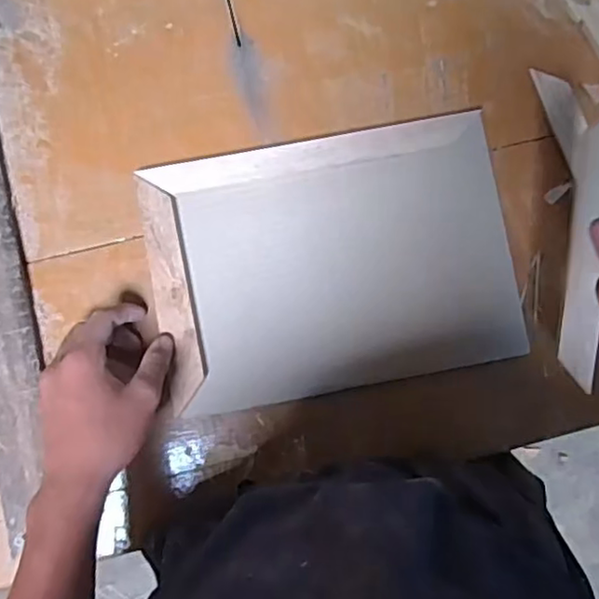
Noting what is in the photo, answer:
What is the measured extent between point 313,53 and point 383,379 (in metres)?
0.29

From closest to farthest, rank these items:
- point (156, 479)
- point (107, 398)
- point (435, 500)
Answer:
point (435, 500) < point (107, 398) < point (156, 479)

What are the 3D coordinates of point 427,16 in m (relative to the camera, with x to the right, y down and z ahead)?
(0.111, -0.246, 0.523)

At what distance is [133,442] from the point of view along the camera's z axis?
0.44 m

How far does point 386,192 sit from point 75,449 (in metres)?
0.30

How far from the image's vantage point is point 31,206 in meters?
0.53

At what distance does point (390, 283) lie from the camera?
525mm

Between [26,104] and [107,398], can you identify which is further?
[26,104]

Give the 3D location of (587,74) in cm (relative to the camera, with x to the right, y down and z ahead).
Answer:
(25.0, -19.6, 51.9)

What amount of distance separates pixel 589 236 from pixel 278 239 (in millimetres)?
240

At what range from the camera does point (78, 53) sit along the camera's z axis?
1.735 ft

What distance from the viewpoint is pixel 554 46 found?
1.699ft

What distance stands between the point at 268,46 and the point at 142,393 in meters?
0.31

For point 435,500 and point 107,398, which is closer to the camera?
point 435,500

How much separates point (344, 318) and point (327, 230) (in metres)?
0.07

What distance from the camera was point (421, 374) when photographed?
52.6 cm

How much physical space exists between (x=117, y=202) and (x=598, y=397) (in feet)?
1.42

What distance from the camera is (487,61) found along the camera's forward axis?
1.698ft

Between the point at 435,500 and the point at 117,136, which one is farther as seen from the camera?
the point at 117,136

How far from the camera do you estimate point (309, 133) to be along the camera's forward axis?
53.0 cm

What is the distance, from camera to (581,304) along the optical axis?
420 mm

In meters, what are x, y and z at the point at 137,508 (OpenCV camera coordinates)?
(-0.127, 0.164, 0.510)

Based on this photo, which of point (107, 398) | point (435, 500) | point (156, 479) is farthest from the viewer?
point (156, 479)
